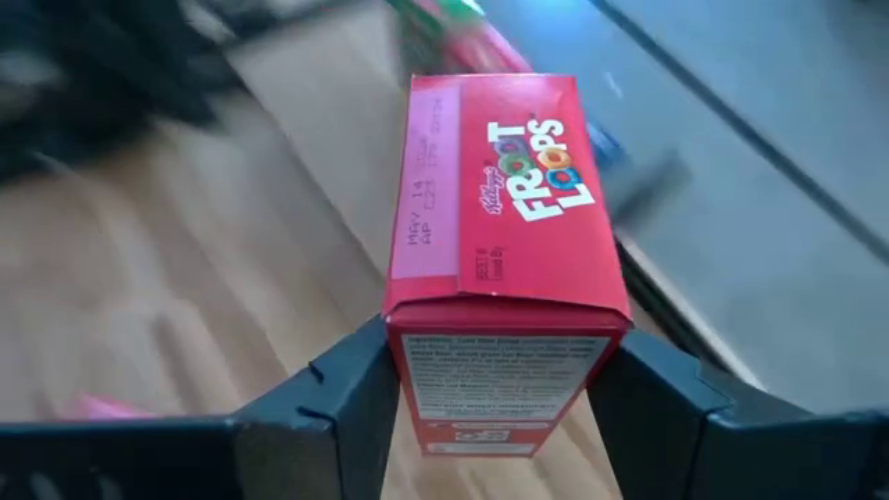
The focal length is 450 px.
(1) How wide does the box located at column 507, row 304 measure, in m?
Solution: 0.040 meters
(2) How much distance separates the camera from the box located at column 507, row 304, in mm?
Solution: 76 millimeters
